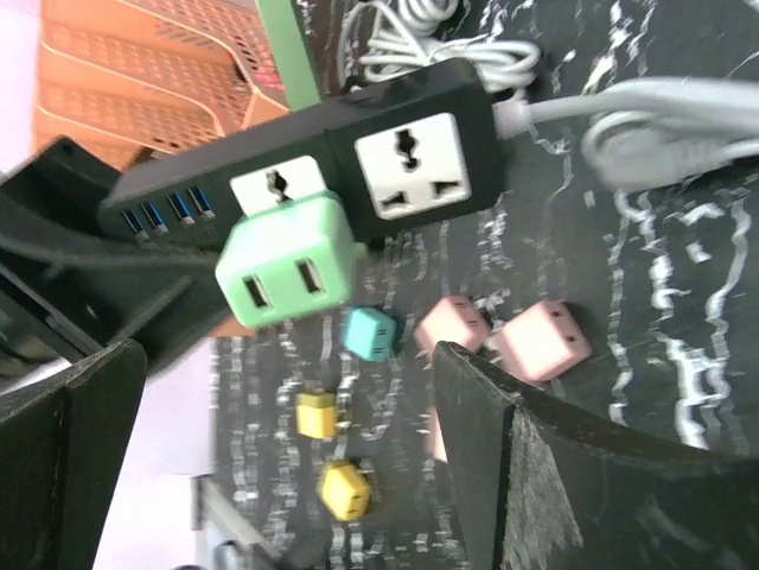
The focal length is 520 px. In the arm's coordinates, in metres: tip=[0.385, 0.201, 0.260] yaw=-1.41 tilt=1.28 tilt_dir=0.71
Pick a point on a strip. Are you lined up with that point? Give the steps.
Strip: at (378, 154)
Going straight down, the gripper lands at: (689, 341)
Offset right in the picture ≈ -0.007 m
Offset up in the picture ≈ 0.068 m
Picture right, in the arm's axes = (cos(yaw), sin(yaw)) = (cos(-1.41), sin(-1.41)) = (0.160, -0.987)
Picture up, in the arm's axes = (-sin(yaw), cos(yaw)) = (0.987, 0.160)
Move = offset right × picture right + offset up × picture up = -0.007 × (0.160, -0.987) + 0.068 × (0.987, 0.160) = (0.066, 0.018) m
Goal = tip + move = (0.385, 0.201) + (0.066, 0.018) = (0.451, 0.219) m
Distance to move = √(0.066² + 0.018²) = 0.068 m
Lined up (within 0.02 m)? 0.068 ≥ 0.02, so no
